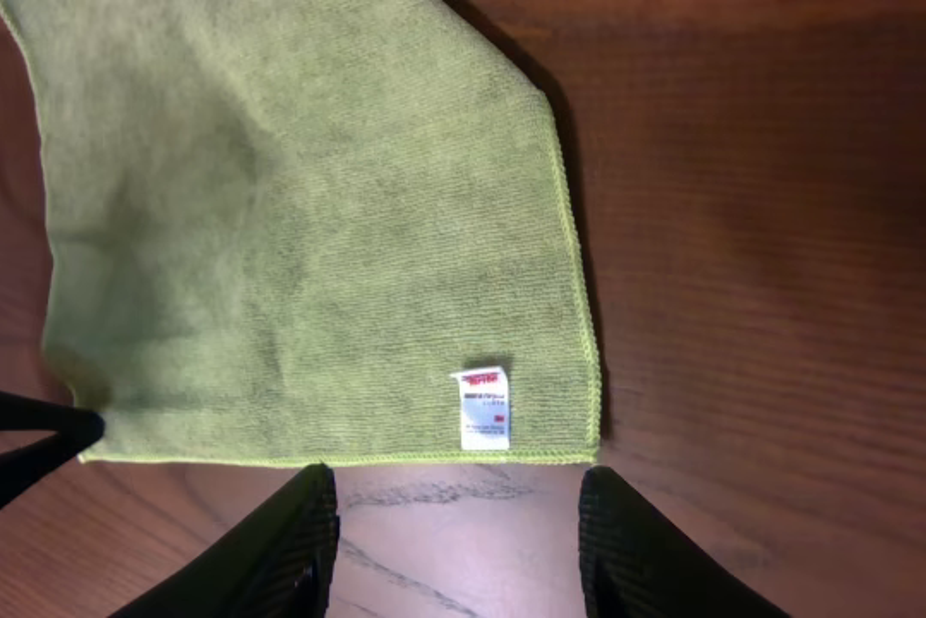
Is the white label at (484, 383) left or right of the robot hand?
Right.
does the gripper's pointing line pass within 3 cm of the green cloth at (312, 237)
No.
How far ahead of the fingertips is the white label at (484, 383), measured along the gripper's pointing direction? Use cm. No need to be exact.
12 cm.
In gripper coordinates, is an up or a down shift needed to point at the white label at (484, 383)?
Down.
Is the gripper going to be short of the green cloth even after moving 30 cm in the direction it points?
No.
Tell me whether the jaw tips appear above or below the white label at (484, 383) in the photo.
Below.
